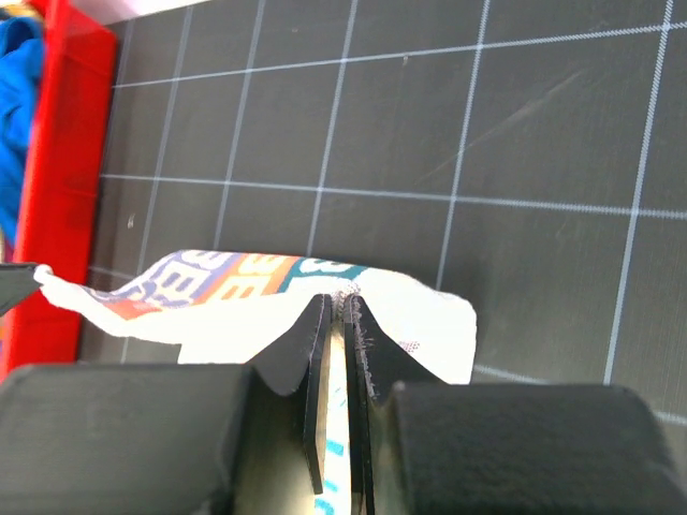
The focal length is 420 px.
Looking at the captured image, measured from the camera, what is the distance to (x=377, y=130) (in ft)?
1.05

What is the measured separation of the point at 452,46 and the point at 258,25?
0.20m

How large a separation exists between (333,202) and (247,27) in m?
0.21

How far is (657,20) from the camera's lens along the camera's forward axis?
0.24m

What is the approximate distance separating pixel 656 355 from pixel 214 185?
361 millimetres

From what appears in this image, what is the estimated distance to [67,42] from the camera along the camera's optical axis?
44.0cm

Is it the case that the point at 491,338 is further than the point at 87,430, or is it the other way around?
the point at 491,338

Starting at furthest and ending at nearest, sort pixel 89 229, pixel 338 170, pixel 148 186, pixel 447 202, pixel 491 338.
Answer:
pixel 89 229, pixel 148 186, pixel 338 170, pixel 447 202, pixel 491 338

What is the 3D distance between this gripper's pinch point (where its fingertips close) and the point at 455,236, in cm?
15.7

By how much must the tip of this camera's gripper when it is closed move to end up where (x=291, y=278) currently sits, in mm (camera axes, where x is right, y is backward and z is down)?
(-33, -130, -4)

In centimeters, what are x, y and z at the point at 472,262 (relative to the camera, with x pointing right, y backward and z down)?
(8.4, -27.6, 0.4)

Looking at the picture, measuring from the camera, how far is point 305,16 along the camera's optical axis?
0.37m

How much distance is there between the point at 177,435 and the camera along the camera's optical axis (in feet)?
0.10

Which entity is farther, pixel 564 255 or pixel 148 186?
pixel 148 186

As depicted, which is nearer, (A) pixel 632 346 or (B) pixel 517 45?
(A) pixel 632 346

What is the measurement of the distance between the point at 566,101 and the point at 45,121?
468mm

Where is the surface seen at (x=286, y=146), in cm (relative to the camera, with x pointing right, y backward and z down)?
(-5.1, -36.1, -9.5)

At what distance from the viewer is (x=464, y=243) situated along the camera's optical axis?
0.28 metres

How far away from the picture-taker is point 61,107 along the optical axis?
1.431 feet

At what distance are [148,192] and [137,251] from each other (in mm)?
64

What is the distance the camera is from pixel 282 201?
1.170 feet

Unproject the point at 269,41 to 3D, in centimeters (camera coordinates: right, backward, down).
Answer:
(-6.9, -38.4, -19.8)

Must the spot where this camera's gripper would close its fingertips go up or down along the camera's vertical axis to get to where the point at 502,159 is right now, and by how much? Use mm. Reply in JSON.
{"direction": "up", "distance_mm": 82}

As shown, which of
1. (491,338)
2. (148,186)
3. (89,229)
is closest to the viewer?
(491,338)

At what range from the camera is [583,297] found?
0.797 ft

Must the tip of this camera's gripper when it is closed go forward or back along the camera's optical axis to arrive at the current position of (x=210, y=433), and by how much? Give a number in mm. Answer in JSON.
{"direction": "back", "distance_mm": 116}

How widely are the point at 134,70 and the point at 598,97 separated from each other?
47.3 cm
